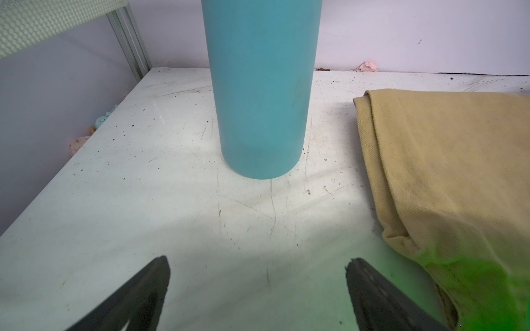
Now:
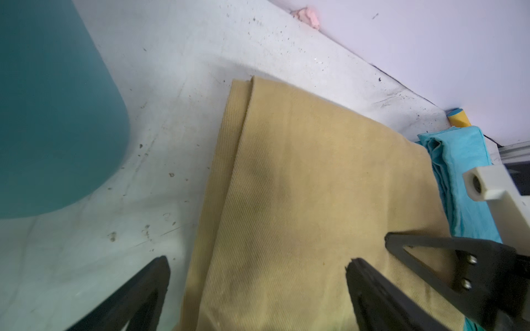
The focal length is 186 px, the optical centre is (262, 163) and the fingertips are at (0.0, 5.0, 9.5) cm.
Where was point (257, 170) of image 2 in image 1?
[393, 132]
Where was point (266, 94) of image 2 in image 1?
[379, 94]
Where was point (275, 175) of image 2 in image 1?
[407, 132]
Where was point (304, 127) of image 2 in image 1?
[413, 105]
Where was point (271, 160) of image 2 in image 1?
[400, 125]
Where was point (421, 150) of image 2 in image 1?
out of view
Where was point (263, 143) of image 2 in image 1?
[390, 117]
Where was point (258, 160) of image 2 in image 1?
[390, 126]
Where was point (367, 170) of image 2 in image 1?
[494, 124]
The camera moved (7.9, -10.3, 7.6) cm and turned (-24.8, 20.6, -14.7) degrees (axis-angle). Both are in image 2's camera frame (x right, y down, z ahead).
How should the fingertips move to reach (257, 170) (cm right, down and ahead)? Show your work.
Match in image 1: (393, 132)
Lens distortion: small
With the camera's turn undone = (393, 132) rotated by (24.8, -20.6, 14.7) degrees = (333, 79)
Shift in y = 79 − 170 = -91 px
Pixels from centre = 79 − 163 = -84 px
Depth = (focal length × move down − pixels from centre × move ahead) / shift = (186 × (-10.3) − (-84) × 7.6) / (-91) = (-1915.8 − (-638.4)) / (-91) = -1277.4 / (-91) = 14.0 cm
Right of the camera = (x − centre x) × depth / focal length = (257 − 262) × 14.0 / 186 = -0.4 cm
Down from the camera = (y − centre y) × depth / focal length = (170 − 163) × 14.0 / 186 = 0.5 cm
Offset = (right, down, depth) − fingertips = (-0.4, 0.5, 14.0) − (0.0, 5.0, 9.5) = (-0.4, -4.5, 4.5) cm
Between the fingers? no
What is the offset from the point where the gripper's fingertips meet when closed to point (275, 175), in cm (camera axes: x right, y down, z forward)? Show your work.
Match in image 1: (407, 132)
Lens distortion: small
With the camera's turn undone = (407, 132) rotated by (24.8, -20.6, 14.7) degrees = (343, 83)
Shift in y = 83 − 175 = -92 px
Pixels from centre = 83 − 163 = -80 px
Depth = (focal length × move down − pixels from centre × move ahead) / shift = (186 × (-10.3) − (-80) × 7.6) / (-92) = (-1915.8 − (-608)) / (-92) = -1307.8 / (-92) = 14.2 cm
Right of the camera = (x − centre x) × depth / focal length = (275 − 262) × 14.2 / 186 = 1.0 cm
Down from the camera = (y − centre y) × depth / focal length = (175 − 163) × 14.2 / 186 = 0.9 cm
Offset = (right, down, depth) − fingertips = (1.0, 0.9, 14.2) − (0.0, 5.0, 9.5) = (1.0, -4.1, 4.7) cm
Between the fingers? no
